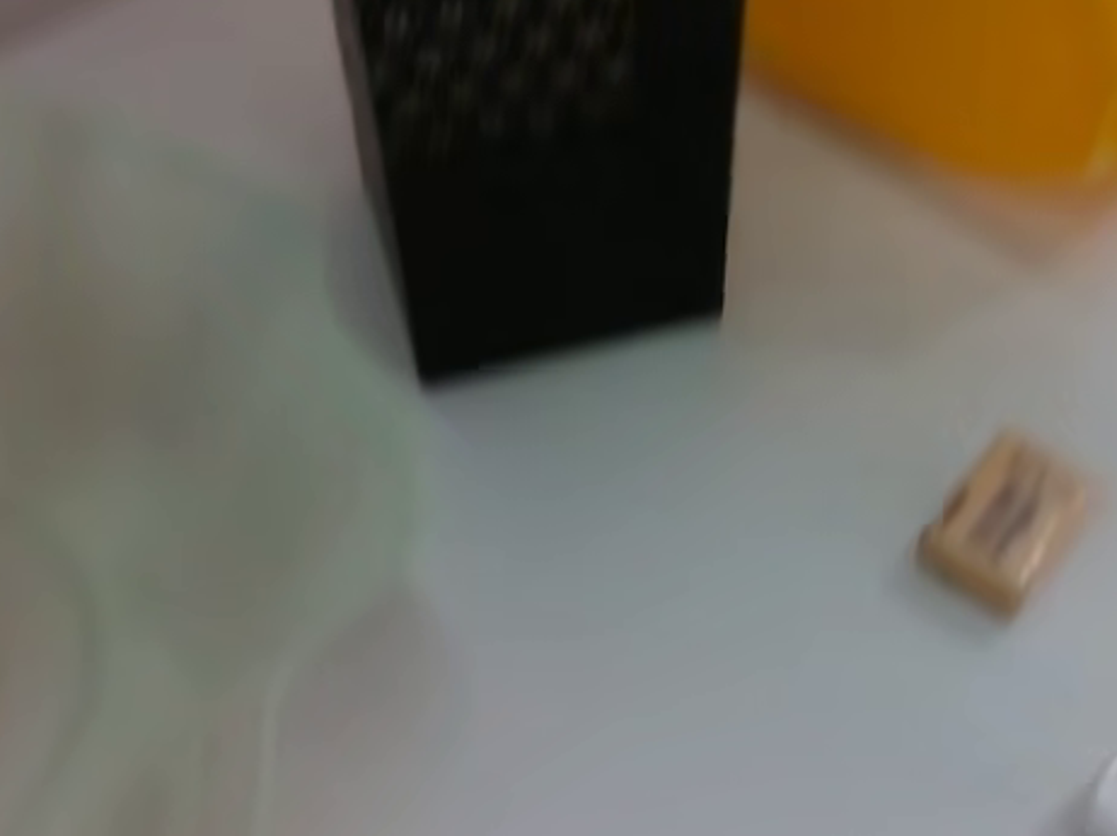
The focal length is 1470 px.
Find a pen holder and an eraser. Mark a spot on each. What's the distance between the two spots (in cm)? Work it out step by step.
Pen holder: at (540, 90), depth: about 27.0 cm
Eraser: at (1002, 520), depth: about 28.4 cm
Difference across the image: about 11.9 cm
Depth difference = 28.4 - 27.0 = 1.4 cm
Total distance = sqrt(difference across the image^2 + depth difference^2) = sqrt(11.9^2 + 1.4^2) = 12.0 cm
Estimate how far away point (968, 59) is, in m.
0.330
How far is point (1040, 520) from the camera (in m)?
0.284
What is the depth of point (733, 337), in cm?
33.1
